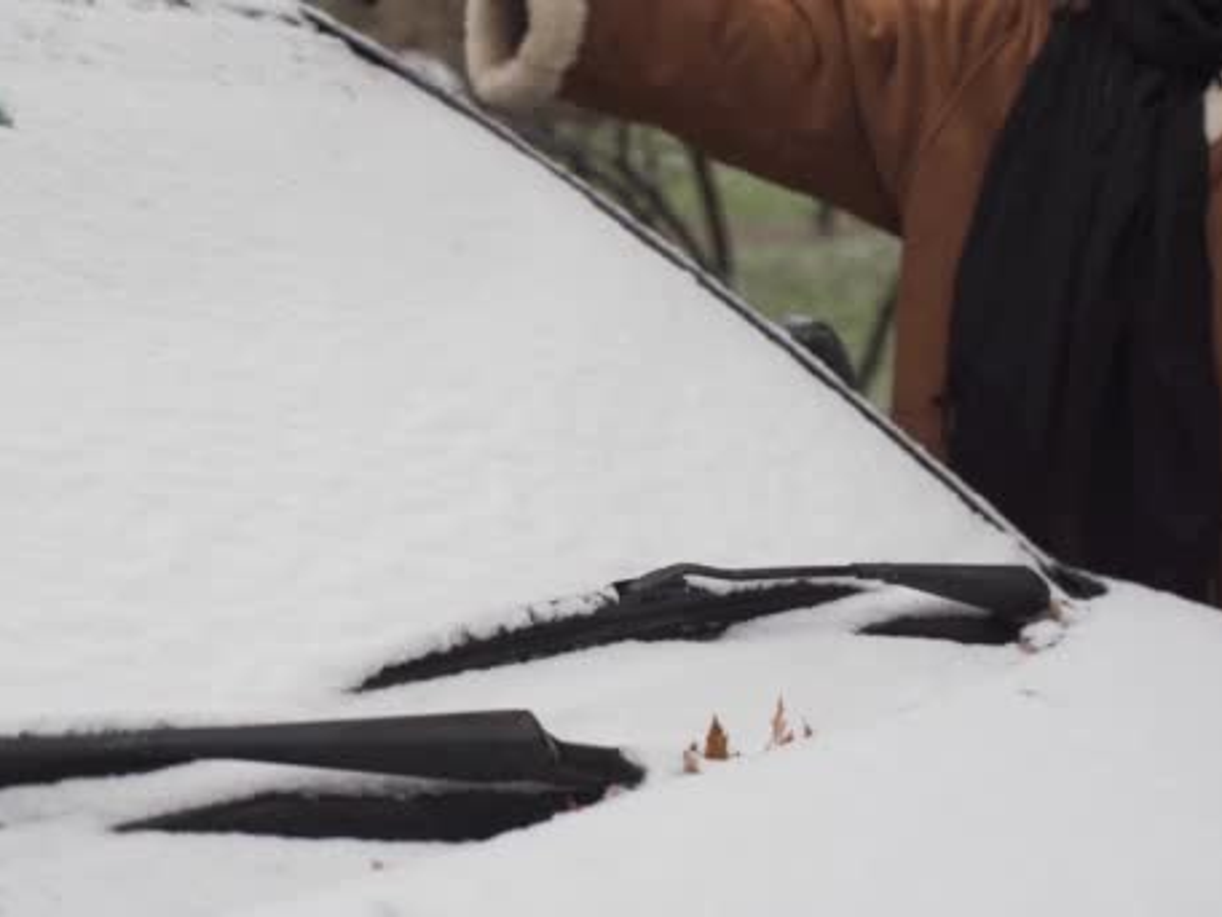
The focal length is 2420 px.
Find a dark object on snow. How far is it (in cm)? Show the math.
Pixel: (738, 607)
Opposite edges: (357, 687), (1043, 580)
Size in pixels = sqrt((1043 - 357)^2 + (687 - 580)^2) = 694 px
Physical size: about 45.0 cm
Distance from the camera = focal length * physical size / size in pixels = 2420 * 45.0 / 694 = 156.9 cm
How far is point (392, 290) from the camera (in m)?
1.679
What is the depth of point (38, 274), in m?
1.581
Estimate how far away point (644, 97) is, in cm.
198.6
